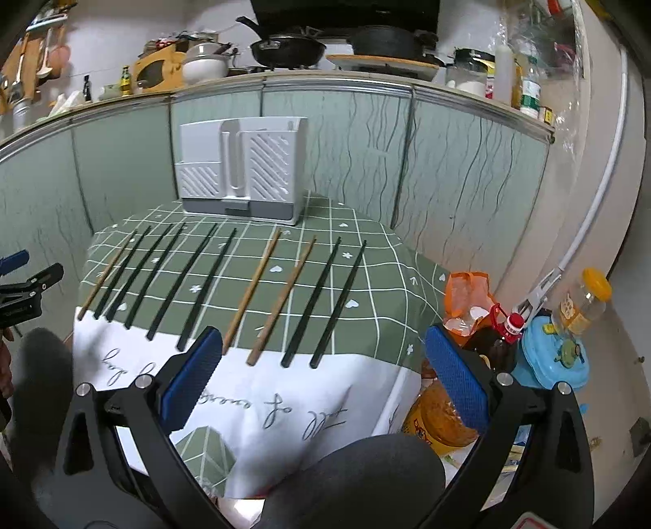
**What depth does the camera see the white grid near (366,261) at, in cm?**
36.1 centimeters

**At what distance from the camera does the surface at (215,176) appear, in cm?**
39.5 centimeters

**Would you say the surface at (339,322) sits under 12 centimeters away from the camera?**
No

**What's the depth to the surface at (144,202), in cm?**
78.8 centimeters

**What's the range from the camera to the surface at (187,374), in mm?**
72 millimeters

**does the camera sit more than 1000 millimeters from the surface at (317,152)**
No

